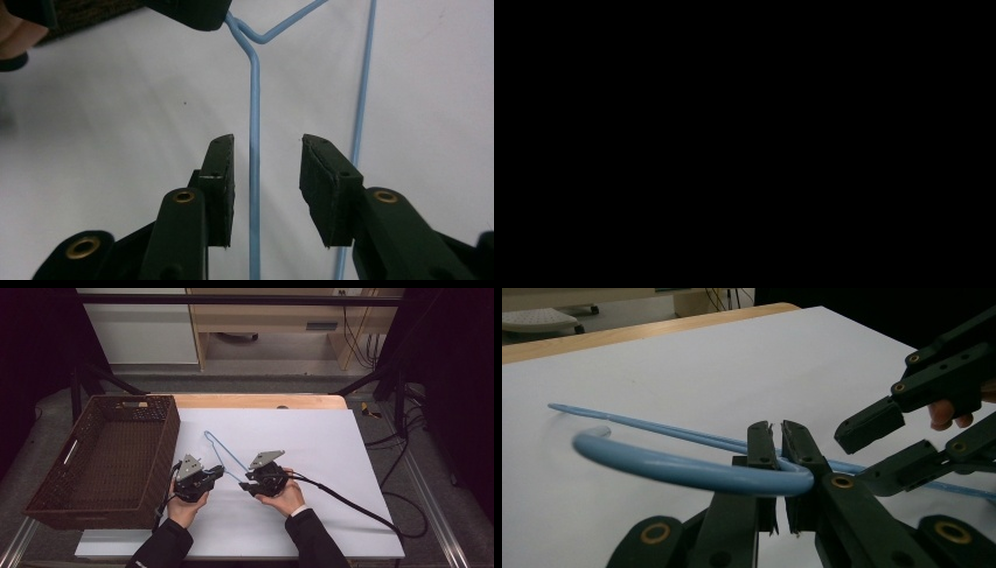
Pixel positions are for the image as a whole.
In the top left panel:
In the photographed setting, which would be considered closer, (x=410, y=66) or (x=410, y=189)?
(x=410, y=189)

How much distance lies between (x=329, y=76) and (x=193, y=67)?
113 millimetres

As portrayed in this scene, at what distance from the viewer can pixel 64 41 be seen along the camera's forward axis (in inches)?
9.26

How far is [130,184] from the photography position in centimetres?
16.6

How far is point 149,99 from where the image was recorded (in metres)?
0.20

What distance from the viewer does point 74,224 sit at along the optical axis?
0.15m

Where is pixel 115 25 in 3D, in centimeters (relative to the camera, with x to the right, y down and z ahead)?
(-12.8, -11.1, 24.4)

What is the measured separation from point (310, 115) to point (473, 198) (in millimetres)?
111

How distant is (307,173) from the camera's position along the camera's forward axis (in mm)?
94

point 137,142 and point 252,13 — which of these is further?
point 252,13

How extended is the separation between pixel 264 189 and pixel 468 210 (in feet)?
0.40

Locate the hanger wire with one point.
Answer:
(254, 105)

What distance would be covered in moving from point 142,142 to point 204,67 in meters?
0.08

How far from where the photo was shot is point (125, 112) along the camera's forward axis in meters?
0.19

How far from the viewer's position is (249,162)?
169mm

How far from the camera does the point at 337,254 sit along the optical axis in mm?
142

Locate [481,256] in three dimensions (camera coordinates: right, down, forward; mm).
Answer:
(53, 26, 57)

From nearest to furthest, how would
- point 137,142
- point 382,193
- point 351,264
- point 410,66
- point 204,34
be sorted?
point 382,193 → point 351,264 → point 137,142 → point 410,66 → point 204,34
